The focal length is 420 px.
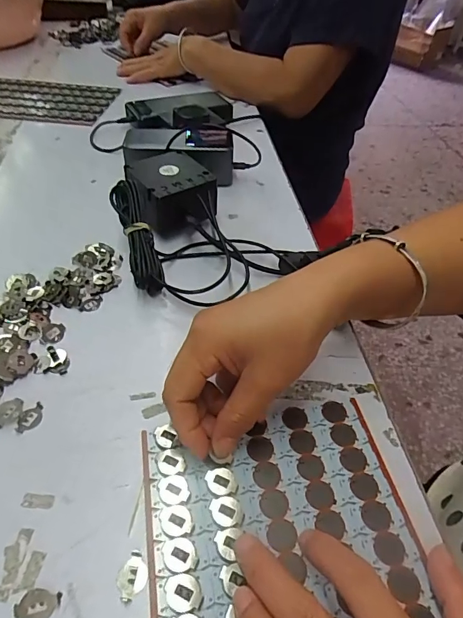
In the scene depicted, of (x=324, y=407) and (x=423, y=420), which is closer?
(x=324, y=407)

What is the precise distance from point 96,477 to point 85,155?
1.471 ft

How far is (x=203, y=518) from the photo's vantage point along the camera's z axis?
0.820 ft

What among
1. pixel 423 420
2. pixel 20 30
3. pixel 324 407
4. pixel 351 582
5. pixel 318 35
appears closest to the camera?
pixel 351 582

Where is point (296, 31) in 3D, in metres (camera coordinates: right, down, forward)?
(0.102, -0.434, 0.653)

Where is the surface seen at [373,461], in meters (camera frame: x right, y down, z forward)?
(0.096, 0.103, 0.281)

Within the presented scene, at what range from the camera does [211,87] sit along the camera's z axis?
741 mm

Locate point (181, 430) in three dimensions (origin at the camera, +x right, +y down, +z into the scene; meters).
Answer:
(-0.031, 0.074, 0.254)

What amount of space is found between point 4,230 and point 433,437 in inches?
44.22

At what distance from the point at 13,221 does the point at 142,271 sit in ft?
0.709

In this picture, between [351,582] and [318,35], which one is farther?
[318,35]

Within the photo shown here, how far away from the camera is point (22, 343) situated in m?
0.331

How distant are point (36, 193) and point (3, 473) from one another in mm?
352

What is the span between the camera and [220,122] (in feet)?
1.977

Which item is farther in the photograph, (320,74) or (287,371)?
(320,74)

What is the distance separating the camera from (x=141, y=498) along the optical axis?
0.852ft

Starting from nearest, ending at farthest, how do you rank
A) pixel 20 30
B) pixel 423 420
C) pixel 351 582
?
pixel 351 582 → pixel 20 30 → pixel 423 420

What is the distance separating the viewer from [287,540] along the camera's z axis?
24.5cm

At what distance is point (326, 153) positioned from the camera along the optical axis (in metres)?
0.844

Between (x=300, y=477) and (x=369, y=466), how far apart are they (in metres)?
0.048

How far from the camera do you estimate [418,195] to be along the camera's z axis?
1998 mm

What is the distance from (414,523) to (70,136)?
625mm

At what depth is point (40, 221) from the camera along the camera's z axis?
487 mm
